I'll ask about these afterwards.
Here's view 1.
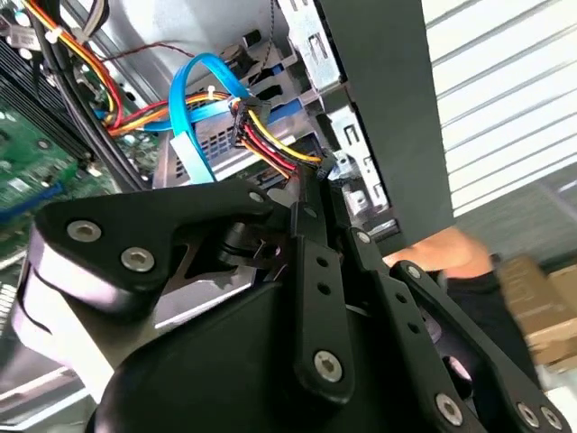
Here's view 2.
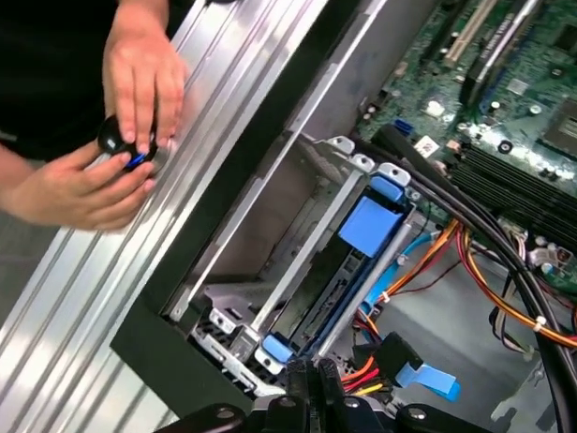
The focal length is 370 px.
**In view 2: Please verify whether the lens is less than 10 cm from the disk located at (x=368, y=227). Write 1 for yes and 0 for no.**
0

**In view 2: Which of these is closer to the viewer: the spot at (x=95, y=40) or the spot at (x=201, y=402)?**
spot at (x=201, y=402)

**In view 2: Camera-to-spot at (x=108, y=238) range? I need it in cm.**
43.8

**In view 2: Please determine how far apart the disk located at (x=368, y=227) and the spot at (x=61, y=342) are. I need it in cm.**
42.0

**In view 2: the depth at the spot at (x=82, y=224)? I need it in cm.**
42.3

